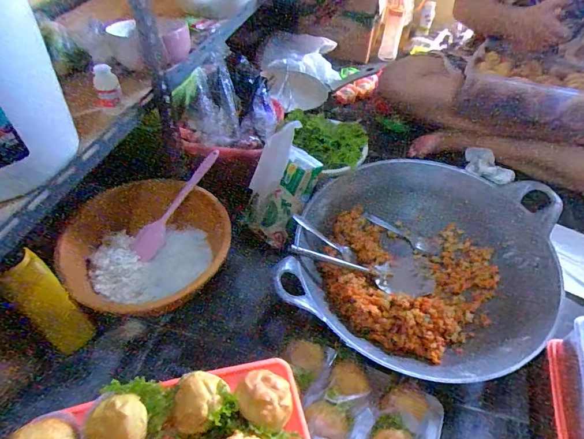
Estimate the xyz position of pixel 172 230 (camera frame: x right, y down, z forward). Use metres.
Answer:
(-0.231, 0.021, 0.730)

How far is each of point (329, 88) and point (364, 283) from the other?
2.016 ft

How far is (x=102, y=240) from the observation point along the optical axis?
2.178 ft

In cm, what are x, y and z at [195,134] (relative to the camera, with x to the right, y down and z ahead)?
(-18.9, -16.8, 74.1)

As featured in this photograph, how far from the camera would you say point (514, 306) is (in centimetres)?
62.2

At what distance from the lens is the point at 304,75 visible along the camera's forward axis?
1059 millimetres

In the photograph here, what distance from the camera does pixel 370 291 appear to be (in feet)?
2.13

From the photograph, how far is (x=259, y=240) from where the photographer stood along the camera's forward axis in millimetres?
697

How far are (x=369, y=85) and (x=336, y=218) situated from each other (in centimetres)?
59.4

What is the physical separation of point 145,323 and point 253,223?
245mm

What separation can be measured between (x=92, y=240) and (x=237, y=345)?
1.009ft

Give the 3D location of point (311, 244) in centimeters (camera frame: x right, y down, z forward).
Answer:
(3.6, 4.4, 67.5)

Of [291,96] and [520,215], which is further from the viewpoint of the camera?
[291,96]

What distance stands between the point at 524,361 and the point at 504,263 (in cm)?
19.5

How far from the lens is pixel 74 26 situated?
2.124 ft

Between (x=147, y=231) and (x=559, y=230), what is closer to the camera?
(x=147, y=231)

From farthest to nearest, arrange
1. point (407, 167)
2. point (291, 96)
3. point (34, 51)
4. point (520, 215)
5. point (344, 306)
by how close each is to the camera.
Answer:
point (291, 96) > point (407, 167) > point (520, 215) > point (344, 306) > point (34, 51)

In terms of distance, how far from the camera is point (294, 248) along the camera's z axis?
2.112 ft

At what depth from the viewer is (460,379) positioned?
20.78 inches

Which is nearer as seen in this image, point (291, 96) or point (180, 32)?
point (180, 32)

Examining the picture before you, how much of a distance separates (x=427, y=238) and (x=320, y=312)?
0.31 metres

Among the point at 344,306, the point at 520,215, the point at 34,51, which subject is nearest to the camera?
the point at 34,51

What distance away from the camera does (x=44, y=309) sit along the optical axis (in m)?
0.49
